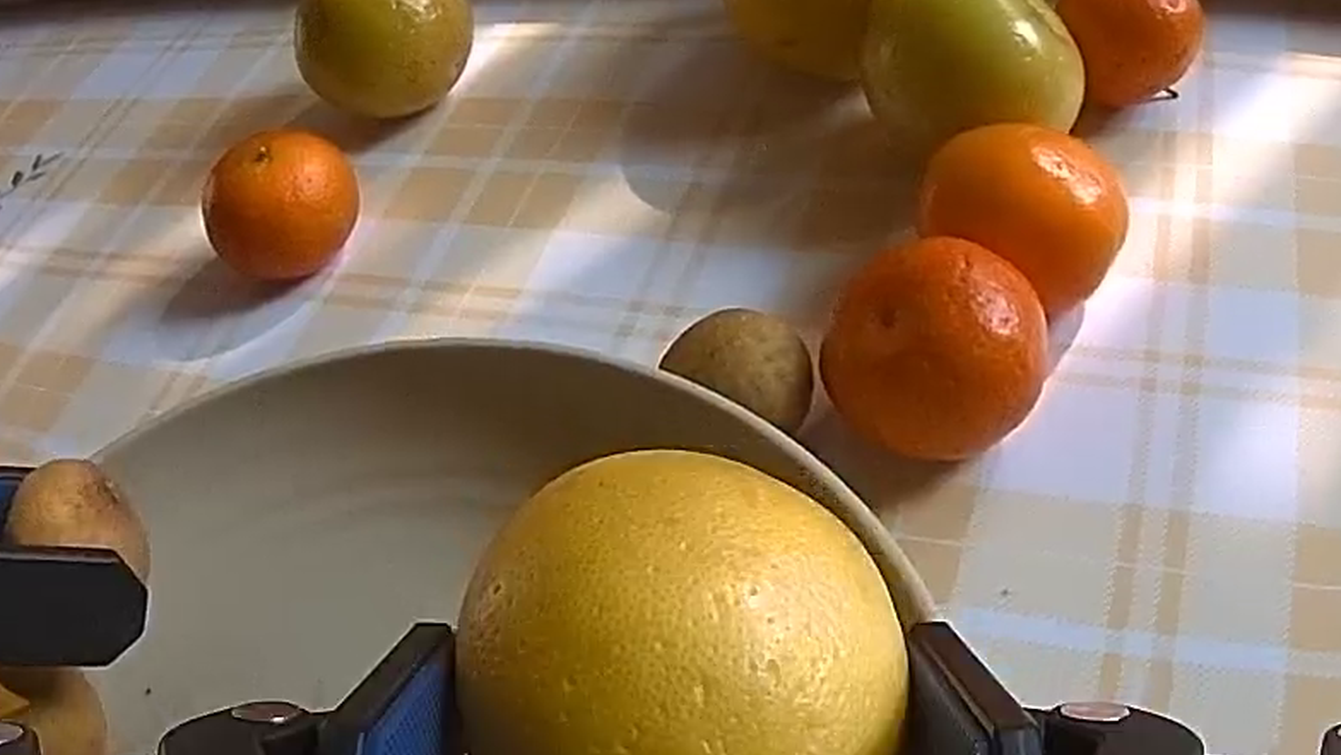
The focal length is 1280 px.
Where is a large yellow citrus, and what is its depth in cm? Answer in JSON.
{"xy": [679, 671], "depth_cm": 11.4}
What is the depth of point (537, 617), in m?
0.121
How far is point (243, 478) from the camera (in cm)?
23.5
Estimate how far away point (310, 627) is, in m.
0.221
